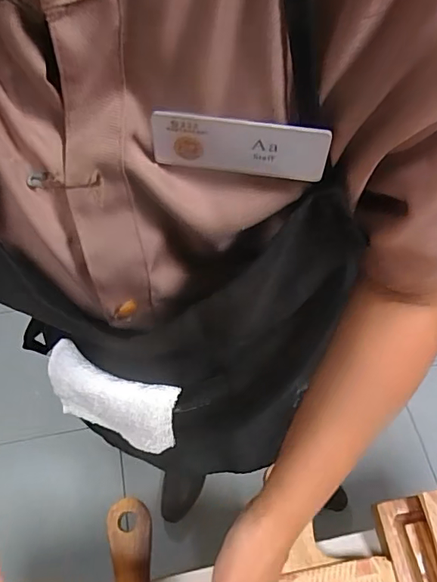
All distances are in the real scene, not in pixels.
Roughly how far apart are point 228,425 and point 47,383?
97.3 centimetres

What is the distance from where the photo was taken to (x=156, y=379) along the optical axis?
0.42 meters

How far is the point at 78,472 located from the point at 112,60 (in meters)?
1.30

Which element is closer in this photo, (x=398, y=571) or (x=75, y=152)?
(x=75, y=152)

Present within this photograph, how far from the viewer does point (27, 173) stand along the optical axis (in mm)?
219

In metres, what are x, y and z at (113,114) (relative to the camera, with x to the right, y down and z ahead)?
(-0.047, -0.079, 0.208)

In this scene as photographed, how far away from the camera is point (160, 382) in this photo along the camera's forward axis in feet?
1.38

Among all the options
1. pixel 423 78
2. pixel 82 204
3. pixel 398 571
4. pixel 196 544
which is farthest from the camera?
pixel 196 544

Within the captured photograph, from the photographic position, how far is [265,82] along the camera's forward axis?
0.19 meters

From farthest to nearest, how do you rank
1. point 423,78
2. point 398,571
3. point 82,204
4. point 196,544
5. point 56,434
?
point 56,434
point 196,544
point 398,571
point 82,204
point 423,78

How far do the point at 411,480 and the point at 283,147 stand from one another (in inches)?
53.72

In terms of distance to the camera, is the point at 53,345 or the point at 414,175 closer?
the point at 414,175

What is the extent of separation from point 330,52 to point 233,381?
1.046 feet

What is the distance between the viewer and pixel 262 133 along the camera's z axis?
19.5 centimetres

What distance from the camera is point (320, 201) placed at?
22.3cm

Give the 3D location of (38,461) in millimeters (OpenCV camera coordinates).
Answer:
(-488, 462, 1261)

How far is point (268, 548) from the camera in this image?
1.078 feet

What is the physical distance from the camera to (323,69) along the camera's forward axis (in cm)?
17.7

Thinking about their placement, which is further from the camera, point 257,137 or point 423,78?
point 257,137

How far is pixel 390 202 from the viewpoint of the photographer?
262 mm

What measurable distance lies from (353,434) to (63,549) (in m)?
1.14

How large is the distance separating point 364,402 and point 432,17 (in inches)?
9.82

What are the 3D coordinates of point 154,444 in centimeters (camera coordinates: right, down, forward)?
(-6.6, 15.8, 47.9)
